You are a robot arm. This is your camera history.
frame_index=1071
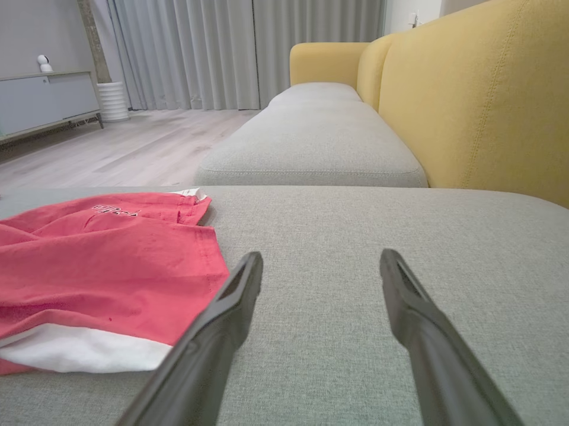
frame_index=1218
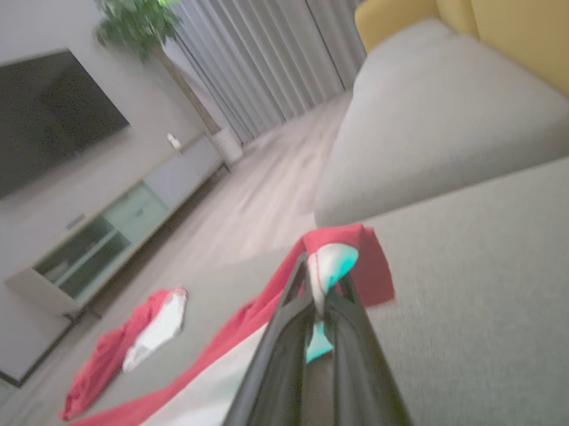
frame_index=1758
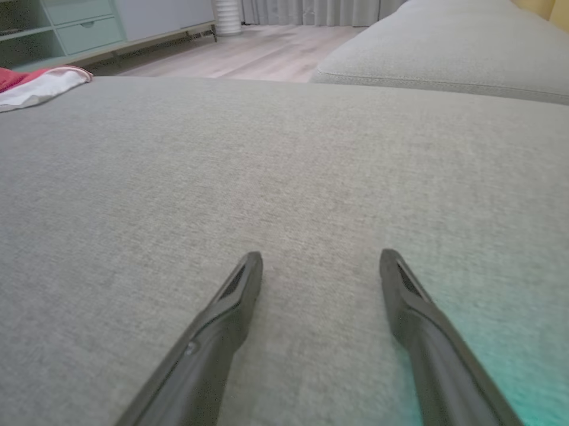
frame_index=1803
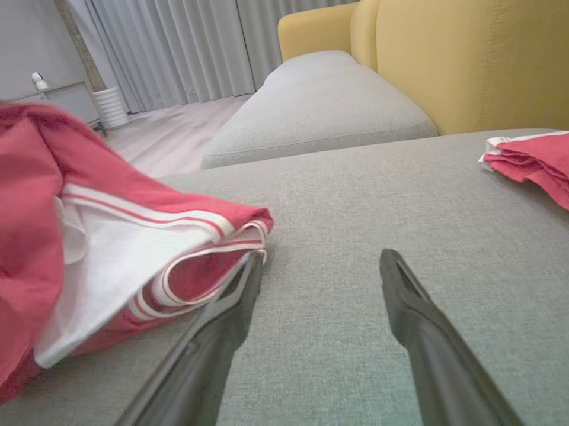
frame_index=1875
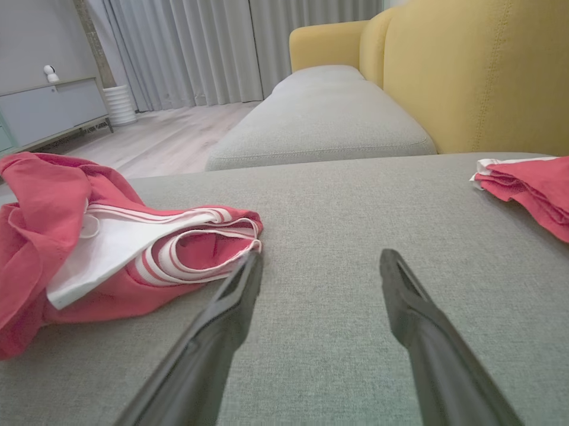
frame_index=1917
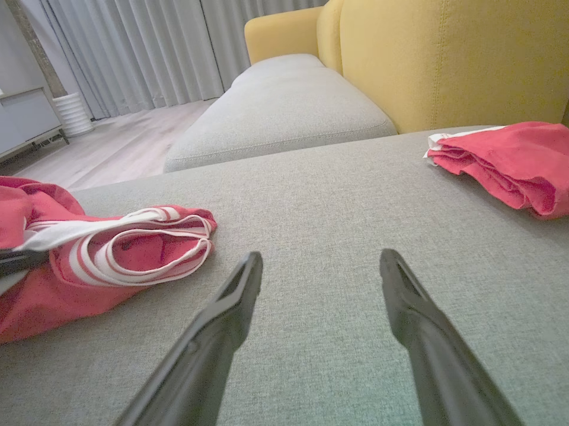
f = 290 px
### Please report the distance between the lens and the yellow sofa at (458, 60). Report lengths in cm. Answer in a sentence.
Its depth is about 51.3 cm.

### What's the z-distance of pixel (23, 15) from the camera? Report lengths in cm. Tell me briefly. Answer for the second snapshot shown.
Depth: 246.8 cm.

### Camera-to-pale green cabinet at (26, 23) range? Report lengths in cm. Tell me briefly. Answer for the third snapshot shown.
Roughly 172.1 cm from the viewpoint.

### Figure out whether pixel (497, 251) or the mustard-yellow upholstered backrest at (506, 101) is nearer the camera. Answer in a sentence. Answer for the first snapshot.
That would be pixel (497, 251).

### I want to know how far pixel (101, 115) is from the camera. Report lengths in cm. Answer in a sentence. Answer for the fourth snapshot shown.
Pixel (101, 115) sits about 315.1 cm away.

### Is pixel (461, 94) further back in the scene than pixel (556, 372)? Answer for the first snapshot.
Yes.

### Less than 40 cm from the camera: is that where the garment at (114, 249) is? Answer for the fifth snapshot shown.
Yes.

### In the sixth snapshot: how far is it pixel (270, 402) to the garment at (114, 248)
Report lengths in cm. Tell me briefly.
Somewhere around 14.8 cm.

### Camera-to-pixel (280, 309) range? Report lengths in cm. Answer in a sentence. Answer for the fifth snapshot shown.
It's about 20.7 cm away.

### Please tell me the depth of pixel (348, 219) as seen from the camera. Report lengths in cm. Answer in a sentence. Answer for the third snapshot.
Its depth is about 12.3 cm.

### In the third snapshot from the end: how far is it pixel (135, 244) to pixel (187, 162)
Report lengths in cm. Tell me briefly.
Somewhere around 173.1 cm.

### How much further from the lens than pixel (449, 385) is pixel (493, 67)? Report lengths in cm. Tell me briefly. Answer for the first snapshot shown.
by 43.0 cm

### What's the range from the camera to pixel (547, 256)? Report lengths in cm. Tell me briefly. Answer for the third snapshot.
9.6 cm, roughly.

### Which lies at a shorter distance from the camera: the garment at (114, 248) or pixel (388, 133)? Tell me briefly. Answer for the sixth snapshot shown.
The garment at (114, 248), it seems.

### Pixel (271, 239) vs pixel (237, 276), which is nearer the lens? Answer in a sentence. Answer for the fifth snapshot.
It looks like pixel (237, 276) is nearer.

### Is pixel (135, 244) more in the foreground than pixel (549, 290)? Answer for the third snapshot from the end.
No.

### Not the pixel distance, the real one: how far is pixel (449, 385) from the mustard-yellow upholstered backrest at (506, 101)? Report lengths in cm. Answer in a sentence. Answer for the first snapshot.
I'd say 60.6 cm.

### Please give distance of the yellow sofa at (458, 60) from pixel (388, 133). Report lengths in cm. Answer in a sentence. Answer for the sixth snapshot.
That's roughly 19.3 cm.

